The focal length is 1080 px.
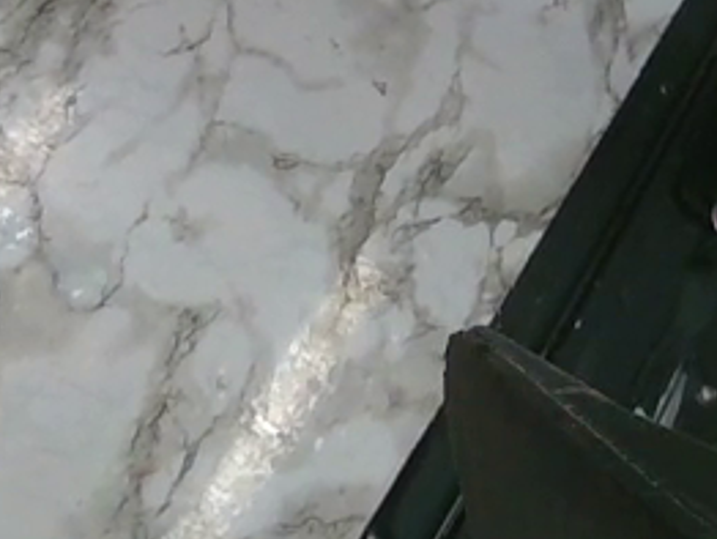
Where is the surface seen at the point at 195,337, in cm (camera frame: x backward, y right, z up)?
(-45.3, -7.0, -2.9)

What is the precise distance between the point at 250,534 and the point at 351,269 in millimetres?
128

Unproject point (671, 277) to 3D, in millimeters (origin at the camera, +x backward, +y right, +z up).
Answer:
(-580, 157, -3)

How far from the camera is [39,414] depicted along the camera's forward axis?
414mm

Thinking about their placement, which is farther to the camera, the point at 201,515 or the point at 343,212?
the point at 343,212

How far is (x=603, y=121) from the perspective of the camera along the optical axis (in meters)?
0.588

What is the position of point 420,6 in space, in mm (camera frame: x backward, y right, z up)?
(-554, 30, 135)

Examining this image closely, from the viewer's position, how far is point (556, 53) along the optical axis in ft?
1.924

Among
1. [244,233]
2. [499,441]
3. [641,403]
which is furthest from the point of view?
[641,403]

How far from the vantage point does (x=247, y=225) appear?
0.478 meters

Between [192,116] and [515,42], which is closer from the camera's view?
[192,116]

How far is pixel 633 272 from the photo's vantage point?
0.570m

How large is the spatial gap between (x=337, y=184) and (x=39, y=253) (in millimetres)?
146

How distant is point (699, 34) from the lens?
0.642 m

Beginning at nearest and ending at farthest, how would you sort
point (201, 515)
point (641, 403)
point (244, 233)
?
1. point (201, 515)
2. point (244, 233)
3. point (641, 403)

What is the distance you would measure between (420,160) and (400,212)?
3.1 centimetres

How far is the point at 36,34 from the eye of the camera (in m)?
0.455

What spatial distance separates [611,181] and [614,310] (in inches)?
2.77

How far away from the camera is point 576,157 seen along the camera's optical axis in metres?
0.573

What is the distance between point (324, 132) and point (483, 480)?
382mm

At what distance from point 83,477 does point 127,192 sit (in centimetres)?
12.2

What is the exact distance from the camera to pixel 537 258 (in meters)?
0.548
